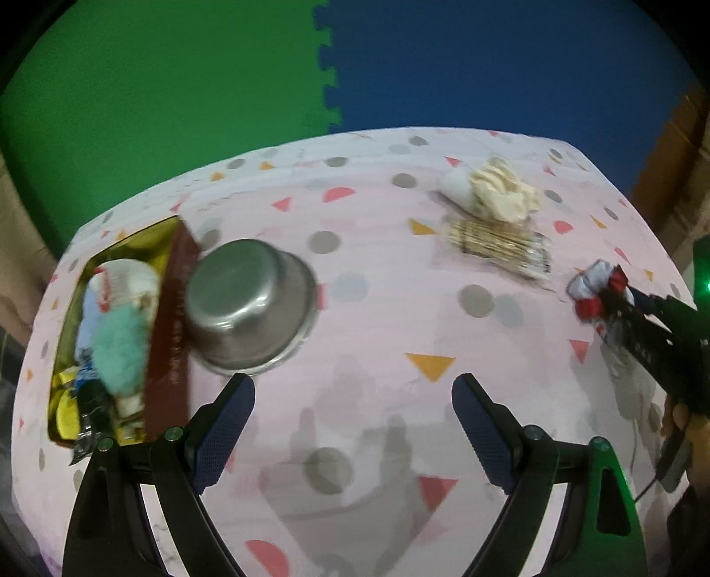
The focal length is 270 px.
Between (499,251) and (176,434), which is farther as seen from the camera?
(499,251)

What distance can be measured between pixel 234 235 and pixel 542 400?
336 millimetres

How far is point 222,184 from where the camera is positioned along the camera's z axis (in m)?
0.345

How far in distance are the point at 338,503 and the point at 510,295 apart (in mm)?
215

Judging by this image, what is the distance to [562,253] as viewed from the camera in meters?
0.237

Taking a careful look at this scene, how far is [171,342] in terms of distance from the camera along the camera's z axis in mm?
182

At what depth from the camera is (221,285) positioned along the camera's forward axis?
190 mm

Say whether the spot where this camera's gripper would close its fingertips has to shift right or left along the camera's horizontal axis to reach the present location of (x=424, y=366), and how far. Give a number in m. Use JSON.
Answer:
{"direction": "right", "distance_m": 0.051}

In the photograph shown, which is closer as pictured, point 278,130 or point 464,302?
point 464,302

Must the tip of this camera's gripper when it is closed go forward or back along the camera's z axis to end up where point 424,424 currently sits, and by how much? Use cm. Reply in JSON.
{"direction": "forward", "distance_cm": 3.5}

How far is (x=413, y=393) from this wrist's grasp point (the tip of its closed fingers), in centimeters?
6.9

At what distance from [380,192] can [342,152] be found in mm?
122

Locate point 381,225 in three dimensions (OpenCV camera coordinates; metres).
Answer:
(0.028, -0.078, 0.269)

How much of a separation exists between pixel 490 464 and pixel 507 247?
0.672 feet

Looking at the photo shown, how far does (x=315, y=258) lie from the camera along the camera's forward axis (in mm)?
250

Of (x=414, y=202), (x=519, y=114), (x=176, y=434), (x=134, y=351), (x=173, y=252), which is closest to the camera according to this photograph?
(x=176, y=434)

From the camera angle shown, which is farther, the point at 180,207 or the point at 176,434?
the point at 180,207

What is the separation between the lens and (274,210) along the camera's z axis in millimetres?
296

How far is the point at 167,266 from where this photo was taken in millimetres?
197

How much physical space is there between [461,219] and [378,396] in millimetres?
203

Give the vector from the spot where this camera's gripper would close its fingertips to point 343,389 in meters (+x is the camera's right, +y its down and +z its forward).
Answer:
(-0.007, 0.027, 0.053)

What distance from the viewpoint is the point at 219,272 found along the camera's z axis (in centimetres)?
19.7

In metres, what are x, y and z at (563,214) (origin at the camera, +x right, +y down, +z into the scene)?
(0.282, -0.117, 0.274)

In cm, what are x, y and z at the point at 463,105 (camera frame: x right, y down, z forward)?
(19.8, -35.4, 37.0)

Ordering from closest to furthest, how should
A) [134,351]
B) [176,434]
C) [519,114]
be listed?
[176,434] → [134,351] → [519,114]

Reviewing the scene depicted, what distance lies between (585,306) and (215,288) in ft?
1.062

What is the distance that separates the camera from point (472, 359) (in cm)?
18.7
